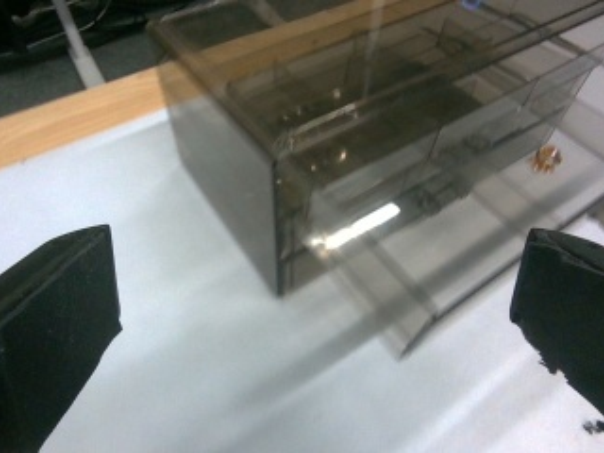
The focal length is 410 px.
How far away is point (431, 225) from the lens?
267 millimetres

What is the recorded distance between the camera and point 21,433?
0.193ft

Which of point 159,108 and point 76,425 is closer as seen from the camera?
point 76,425

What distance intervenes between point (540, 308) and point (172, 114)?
0.224m

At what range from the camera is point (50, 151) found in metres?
0.298

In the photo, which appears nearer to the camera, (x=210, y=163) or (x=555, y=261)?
(x=555, y=261)

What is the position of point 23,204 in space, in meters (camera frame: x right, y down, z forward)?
(-0.190, -0.015, 0.266)

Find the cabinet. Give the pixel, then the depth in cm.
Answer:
(365, 121), 16.8 cm

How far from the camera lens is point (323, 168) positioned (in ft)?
0.532

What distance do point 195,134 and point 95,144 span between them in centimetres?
12.7

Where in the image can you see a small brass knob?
[546, 159]

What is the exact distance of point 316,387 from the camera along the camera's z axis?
20.2 cm

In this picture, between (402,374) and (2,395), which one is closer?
(2,395)

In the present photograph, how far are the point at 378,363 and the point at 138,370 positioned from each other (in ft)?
0.401

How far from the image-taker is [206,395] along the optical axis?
19.8cm

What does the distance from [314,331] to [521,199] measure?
0.170 meters

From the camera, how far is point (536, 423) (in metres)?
0.197

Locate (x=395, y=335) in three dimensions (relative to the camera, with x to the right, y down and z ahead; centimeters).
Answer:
(3.2, 3.7, 14.2)

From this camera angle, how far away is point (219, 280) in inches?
9.31
